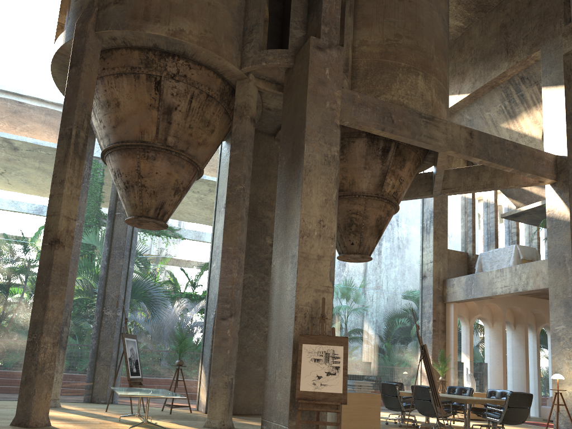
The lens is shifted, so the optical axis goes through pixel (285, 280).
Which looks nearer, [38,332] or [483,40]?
[38,332]

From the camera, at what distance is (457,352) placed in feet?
47.8

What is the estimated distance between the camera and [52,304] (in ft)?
24.0

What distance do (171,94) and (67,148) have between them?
2.16 metres

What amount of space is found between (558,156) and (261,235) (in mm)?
7162

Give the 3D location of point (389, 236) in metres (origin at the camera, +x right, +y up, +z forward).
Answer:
(12.34, 5.34, 58.44)

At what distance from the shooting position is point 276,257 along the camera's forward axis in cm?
828

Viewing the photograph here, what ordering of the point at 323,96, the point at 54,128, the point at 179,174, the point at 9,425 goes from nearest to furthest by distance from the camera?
the point at 9,425
the point at 323,96
the point at 179,174
the point at 54,128

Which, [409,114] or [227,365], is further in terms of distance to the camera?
[409,114]

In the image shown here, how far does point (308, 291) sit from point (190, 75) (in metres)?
4.56

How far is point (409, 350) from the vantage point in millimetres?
57563

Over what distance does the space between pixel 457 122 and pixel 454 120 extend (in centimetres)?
13

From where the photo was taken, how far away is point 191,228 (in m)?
25.7

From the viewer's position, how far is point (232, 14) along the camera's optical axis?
29.2 ft

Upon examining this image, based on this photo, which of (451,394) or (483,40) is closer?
(451,394)

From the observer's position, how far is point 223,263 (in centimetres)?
864

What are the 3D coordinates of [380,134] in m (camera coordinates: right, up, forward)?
(1.86, 2.89, 9.67)

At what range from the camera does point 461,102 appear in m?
15.0

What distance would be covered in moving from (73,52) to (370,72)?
18.3ft

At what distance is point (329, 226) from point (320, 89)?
7.57 ft

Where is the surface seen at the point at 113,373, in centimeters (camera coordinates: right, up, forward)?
(-401, -215, 1139)

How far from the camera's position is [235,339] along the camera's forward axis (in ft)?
27.8

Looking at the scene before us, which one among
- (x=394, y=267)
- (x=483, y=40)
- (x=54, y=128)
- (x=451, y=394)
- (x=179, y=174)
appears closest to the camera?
(x=179, y=174)
